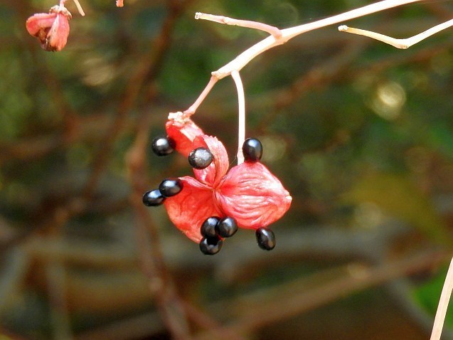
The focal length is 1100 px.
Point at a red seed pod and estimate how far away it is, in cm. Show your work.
Position in the image: (225, 190)
Endpoints: (180, 179), (289, 208)
Span in pixels = √((289 − 180)² + (208 − 179)²) = 113 px
Actual span ≈ 2.4 cm
Depth = focal length × actual span / span in pixels = 1100 × 2.4 / 113 = 23.4 cm
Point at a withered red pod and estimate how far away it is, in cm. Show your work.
Position in the image: (50, 28)
Endpoints: (41, 46), (64, 6)
Span in pixels = √((64 − 41)² + (46 − 6)²) = 46 px
Actual span ≈ 1.0 cm
Depth = focal length × actual span / span in pixels = 1100 × 1.0 / 46 = 23.9 cm
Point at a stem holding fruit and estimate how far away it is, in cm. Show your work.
Position in the image: (241, 114)
Endpoints: (238, 72), (242, 162)
Span in pixels = √((242 − 238)² + (162 − 72)²) = 90 px
Actual span ≈ 1.9 cm
Depth = focal length × actual span / span in pixels = 1100 × 1.9 / 90 = 23.2 cm
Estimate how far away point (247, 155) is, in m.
0.23
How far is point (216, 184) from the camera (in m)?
0.24
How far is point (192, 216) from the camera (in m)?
0.25
